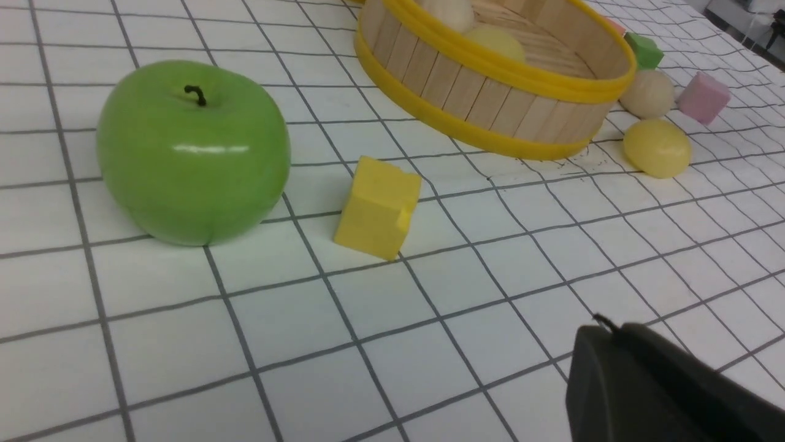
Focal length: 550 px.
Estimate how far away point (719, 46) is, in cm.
77.6
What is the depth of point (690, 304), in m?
0.345
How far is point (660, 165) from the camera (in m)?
0.430
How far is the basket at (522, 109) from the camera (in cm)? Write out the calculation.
True size ~ 18.8 cm
Opposite edges: (372, 79), (631, 79)
Size in pixels = 631 - 372 = 259 px
Distance from the camera = focal length * true size / size in pixels = 550 * 18.8 / 259 = 39.9 cm
